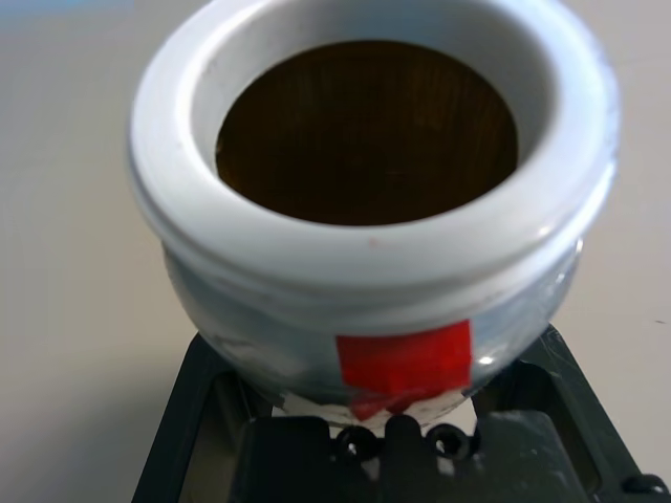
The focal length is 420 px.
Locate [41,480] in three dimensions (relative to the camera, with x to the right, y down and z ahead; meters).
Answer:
(-0.112, 0.086, 0.156)

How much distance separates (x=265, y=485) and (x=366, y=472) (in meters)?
0.014

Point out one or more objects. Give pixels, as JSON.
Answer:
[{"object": "bottle", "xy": [367, 189]}]

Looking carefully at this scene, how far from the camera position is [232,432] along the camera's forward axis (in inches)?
3.48

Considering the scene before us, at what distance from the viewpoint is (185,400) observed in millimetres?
79

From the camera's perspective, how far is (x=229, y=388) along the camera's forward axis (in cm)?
8.6

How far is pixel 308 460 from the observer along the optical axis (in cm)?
6.0

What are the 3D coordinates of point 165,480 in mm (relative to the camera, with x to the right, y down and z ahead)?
(-28, 37, 67)

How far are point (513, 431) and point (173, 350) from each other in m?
0.167

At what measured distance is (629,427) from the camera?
6.41 inches

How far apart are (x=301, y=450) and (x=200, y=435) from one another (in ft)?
0.077

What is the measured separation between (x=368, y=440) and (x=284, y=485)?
14 mm

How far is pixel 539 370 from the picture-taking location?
80mm

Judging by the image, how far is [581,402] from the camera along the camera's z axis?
75 mm

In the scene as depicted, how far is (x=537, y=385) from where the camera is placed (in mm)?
81
